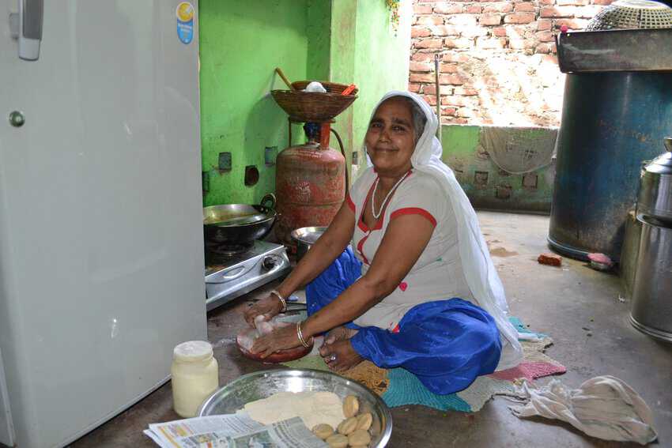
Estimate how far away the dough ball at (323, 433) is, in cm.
143.7
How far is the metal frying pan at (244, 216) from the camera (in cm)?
262.7
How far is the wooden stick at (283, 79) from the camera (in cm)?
352.0
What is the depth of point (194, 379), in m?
1.631
